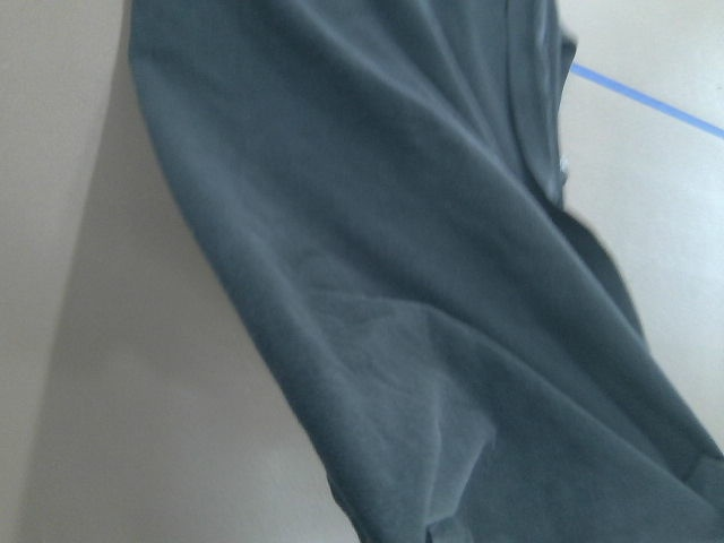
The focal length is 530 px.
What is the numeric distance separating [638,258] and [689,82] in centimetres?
20.7

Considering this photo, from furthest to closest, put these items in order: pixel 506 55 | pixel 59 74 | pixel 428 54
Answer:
1. pixel 506 55
2. pixel 428 54
3. pixel 59 74

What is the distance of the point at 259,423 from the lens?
0.30 meters

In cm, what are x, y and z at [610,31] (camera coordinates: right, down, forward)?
(22.6, -22.2, 47.8)

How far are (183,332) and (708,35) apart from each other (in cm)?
60.0

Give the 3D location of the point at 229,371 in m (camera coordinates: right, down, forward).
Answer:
(-0.076, 0.055, 0.300)

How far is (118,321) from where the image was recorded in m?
0.28

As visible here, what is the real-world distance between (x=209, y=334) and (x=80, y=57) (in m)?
0.17

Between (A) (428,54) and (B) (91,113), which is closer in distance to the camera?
(B) (91,113)

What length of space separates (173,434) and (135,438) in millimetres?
19

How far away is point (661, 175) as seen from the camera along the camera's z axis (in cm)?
48.9

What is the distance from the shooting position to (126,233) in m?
0.28

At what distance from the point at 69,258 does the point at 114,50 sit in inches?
4.64

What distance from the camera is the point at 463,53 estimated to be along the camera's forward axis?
1.234 ft

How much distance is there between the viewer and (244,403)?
30.2 centimetres

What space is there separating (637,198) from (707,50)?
0.21m

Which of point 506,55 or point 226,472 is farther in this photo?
point 506,55

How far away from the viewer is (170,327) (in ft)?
0.95

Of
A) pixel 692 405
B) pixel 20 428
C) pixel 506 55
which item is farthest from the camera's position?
pixel 692 405

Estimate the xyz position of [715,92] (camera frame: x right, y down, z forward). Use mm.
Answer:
(367, -190, 543)

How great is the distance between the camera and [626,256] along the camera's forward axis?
1.498ft

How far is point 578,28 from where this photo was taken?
0.46 meters

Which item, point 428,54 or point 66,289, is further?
point 428,54
